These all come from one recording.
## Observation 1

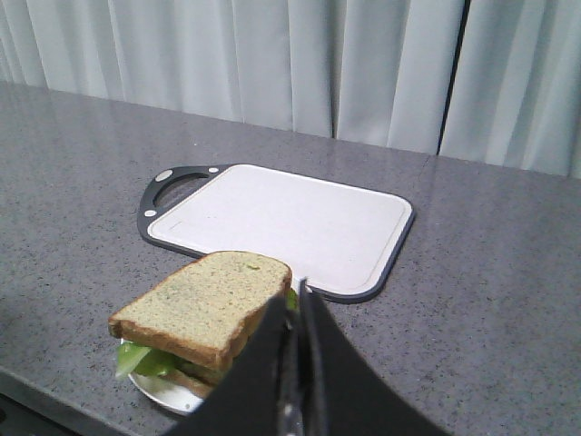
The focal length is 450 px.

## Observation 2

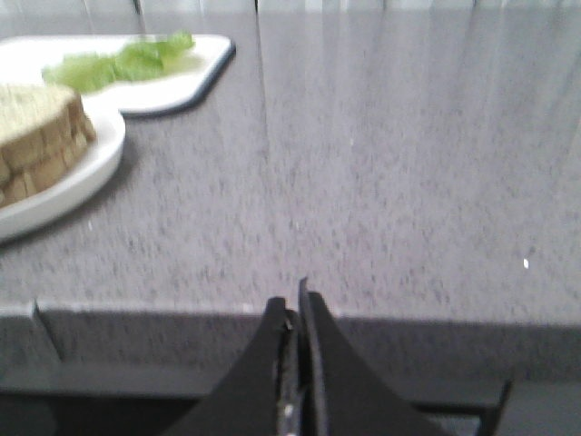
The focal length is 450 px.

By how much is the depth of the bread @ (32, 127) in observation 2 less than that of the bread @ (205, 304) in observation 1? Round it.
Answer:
11 cm
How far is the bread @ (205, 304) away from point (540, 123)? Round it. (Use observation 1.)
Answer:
about 60 cm
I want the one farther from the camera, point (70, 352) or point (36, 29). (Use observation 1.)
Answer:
point (36, 29)
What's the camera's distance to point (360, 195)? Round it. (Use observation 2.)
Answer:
about 27 cm
